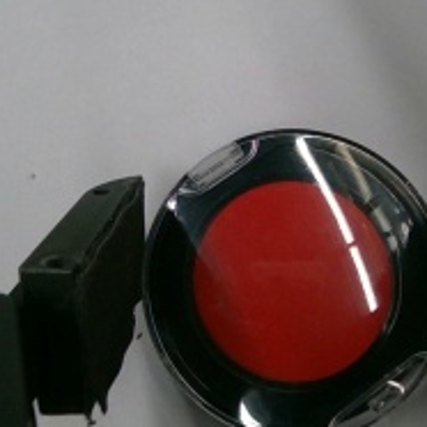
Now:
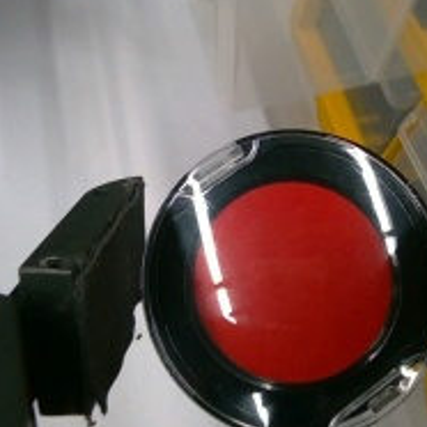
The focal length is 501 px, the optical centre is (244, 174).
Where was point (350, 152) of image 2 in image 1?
moved
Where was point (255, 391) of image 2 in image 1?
moved
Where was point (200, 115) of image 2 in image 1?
out of view
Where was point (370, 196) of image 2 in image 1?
moved
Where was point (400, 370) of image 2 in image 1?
moved
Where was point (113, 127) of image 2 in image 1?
out of view
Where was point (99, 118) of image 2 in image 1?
out of view
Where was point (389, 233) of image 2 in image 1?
moved
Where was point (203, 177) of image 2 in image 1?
moved
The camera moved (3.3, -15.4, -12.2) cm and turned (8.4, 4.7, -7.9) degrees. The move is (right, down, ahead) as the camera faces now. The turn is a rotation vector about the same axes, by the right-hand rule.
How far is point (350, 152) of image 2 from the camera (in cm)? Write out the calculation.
Match in image 1: it moved, so can't triangulate
Depth ~ 8.9 cm
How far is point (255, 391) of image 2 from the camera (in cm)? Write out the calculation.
Match in image 1: it moved, so can't triangulate
Depth ~ 7.9 cm
